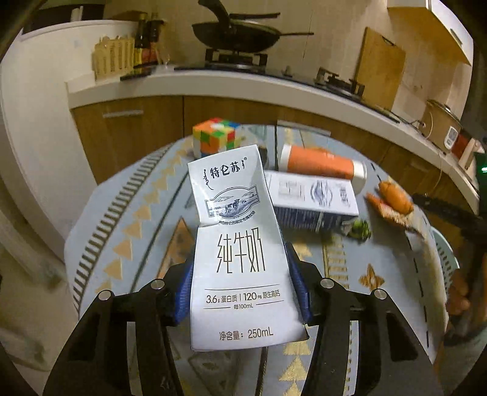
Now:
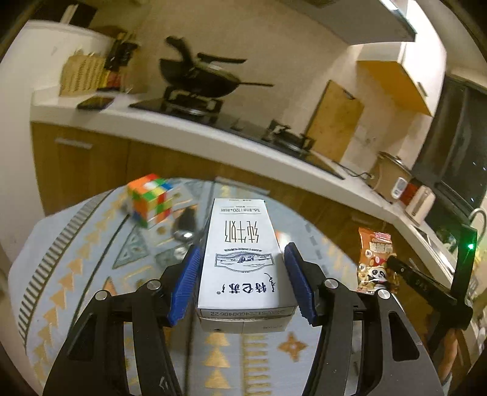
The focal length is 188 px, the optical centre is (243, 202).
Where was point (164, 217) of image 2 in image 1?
hidden
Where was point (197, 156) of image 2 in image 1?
[256, 101]
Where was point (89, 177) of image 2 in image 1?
[145, 141]
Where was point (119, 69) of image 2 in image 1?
[151, 45]
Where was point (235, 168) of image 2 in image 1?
[294, 110]
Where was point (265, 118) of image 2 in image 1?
[312, 68]
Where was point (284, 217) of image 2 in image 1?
[349, 154]
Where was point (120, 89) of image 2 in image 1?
[157, 62]
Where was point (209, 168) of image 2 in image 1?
[269, 112]
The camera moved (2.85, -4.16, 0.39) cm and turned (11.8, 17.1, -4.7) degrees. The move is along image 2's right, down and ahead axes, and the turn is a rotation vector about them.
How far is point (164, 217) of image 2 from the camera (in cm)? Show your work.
Same point in image 1: hidden, so can't triangulate
Depth ≈ 29.1 cm
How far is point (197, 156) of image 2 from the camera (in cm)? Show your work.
Same point in image 1: (256, 101)
Lens distortion: too large to triangulate
Depth ≈ 41.0 cm
